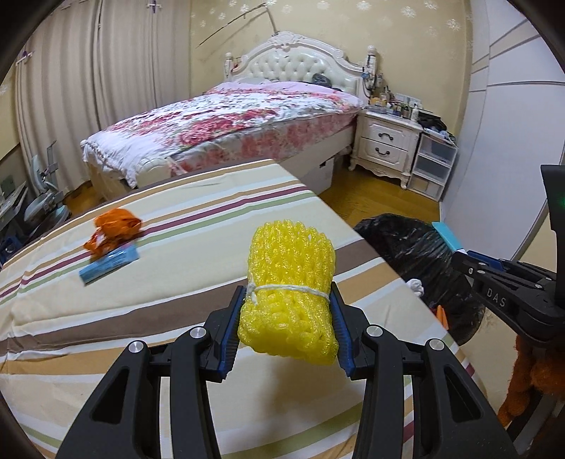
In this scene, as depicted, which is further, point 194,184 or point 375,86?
point 375,86

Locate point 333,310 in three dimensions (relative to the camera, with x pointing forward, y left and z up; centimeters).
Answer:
(9.5, -2.2, -3.4)

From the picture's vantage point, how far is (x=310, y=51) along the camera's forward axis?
1.574m

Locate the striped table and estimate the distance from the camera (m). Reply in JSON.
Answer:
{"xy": [141, 282], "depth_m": 0.182}

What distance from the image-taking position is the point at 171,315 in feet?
0.525

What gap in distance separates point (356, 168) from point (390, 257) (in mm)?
1635

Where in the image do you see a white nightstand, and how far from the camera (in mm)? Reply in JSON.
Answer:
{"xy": [387, 141], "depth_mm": 1460}

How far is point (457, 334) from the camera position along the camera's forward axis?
235 millimetres

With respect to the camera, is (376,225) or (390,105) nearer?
(376,225)

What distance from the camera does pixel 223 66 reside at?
7.199 feet

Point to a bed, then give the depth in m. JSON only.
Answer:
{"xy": [230, 124], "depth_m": 0.661}

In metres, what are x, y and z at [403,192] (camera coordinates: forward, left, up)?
(1.578, -0.977, 0.372)

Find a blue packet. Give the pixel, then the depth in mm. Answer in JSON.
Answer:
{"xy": [109, 265], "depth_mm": 188}

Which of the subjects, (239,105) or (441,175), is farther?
(441,175)

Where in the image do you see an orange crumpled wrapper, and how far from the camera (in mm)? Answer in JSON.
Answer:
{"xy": [117, 228], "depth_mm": 196}

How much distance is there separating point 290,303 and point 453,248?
0.187 metres

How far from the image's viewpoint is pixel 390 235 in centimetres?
37.7

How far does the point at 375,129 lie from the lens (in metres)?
1.455

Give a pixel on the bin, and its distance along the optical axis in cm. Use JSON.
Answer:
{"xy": [417, 254], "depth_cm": 36.2}

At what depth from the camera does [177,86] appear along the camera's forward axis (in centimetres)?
217.7

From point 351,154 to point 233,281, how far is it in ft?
5.892

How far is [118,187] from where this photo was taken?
65.9 centimetres

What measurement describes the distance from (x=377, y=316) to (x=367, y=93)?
2.084 m
